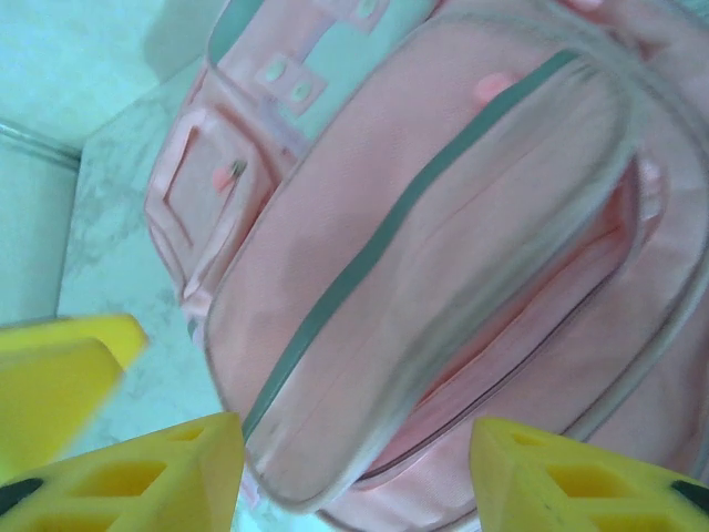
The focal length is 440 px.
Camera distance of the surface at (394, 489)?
The surface at (394, 489) sits about 19.3 cm away.

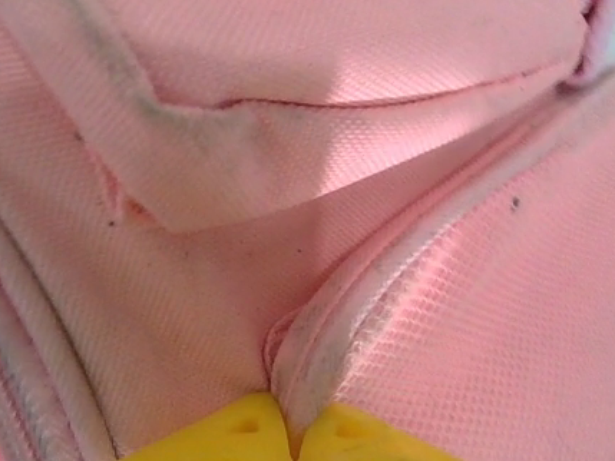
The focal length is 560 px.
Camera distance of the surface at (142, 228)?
The surface at (142, 228) sits about 8.0 cm away.

